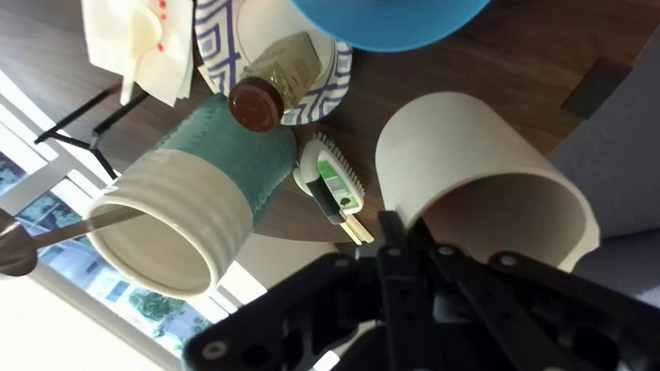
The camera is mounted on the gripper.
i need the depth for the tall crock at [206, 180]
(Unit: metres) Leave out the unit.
0.336
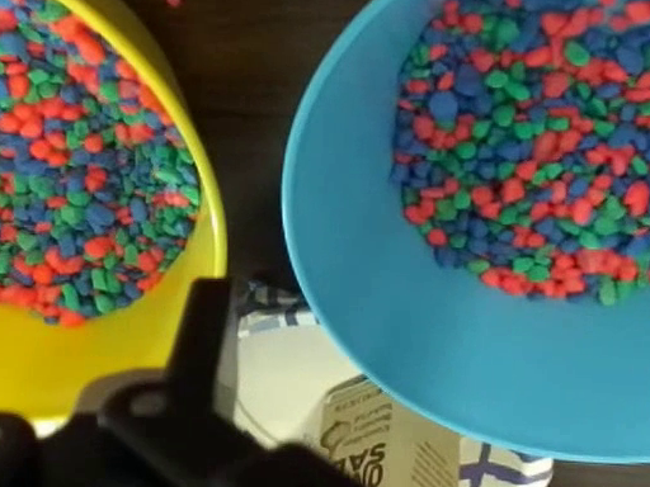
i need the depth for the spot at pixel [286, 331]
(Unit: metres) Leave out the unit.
0.362
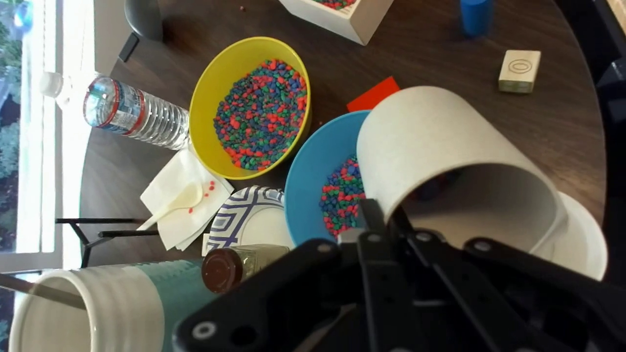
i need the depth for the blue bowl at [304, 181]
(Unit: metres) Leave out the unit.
0.403
